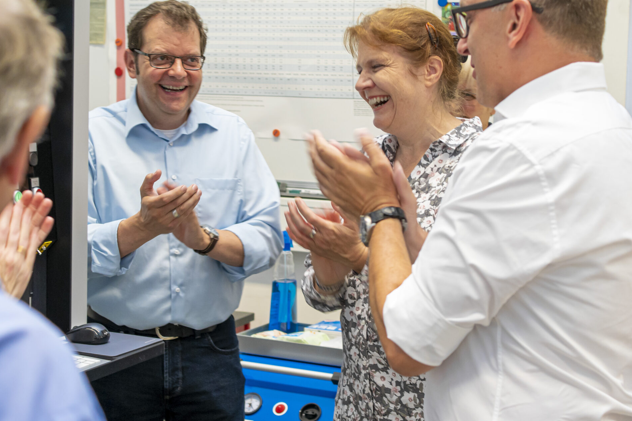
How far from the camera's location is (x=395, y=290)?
1.11m

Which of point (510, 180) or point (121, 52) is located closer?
point (510, 180)

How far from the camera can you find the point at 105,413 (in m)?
1.80

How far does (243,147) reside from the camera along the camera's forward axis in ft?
6.71

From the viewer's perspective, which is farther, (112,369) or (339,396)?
(339,396)

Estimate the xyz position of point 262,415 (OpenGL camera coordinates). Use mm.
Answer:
(-175, -663, -2382)

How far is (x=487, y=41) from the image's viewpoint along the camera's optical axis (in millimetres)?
1137

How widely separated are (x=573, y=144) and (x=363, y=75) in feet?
2.51

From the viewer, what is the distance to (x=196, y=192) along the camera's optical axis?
67.3 inches

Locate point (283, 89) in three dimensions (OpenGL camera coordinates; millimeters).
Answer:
(-140, 512, -3104)

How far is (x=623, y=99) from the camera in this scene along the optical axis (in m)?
2.75

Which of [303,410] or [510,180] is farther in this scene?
[303,410]

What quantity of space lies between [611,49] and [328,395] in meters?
1.62

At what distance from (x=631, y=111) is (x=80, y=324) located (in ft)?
7.52

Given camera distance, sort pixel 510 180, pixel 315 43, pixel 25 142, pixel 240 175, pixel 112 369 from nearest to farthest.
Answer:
pixel 25 142, pixel 510 180, pixel 112 369, pixel 240 175, pixel 315 43

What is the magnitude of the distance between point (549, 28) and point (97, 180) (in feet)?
4.01

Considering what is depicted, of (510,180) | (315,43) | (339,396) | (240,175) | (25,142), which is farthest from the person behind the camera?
(315,43)

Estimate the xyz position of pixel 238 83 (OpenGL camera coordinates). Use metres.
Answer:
(-0.33, 0.55, -3.16)

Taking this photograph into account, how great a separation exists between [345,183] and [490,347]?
35 cm

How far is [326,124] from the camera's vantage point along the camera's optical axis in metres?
3.07

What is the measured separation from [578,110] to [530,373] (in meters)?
0.37

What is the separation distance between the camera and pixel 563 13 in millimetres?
1088

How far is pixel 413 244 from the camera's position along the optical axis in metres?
1.35
